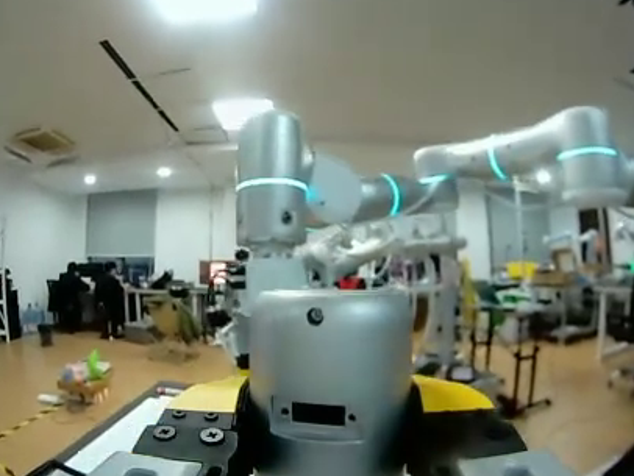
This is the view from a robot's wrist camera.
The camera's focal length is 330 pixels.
What's the distance to the point at 541,217 from the camera position? Answer in centimeters. Roughly is fine. Spell it out.
=> Four hundred twenty-five centimetres.
What's the distance to the probe at 331,445 from the camera position? Answer in centimeters. Roughly is fine. Spell it out.
=> Seven centimetres.
how far is the point at 161,289 from the probe at 331,445 in real life
Answer in centimeters. Roughly is fine. Spell it out.
=> Five hundred twenty-two centimetres.
For this photo, is the point at 525,46 or the point at 161,289 closer to the camera?
=> The point at 525,46.
Depth comparison between the point at 131,60 and the point at 164,153: which is farther?
=> The point at 164,153.
How far apart are the point at 525,46 and the point at 216,19 in real space, point to point? Answer in centimeters. Roughly is fine. Spell it out.
=> Two hundred twenty-three centimetres.
Estimate how far the point at 541,217 lies from the point at 131,60 in the physical scene. Answer in centimeters. Roughly is fine. Spell it out.
=> Five hundred forty-eight centimetres.
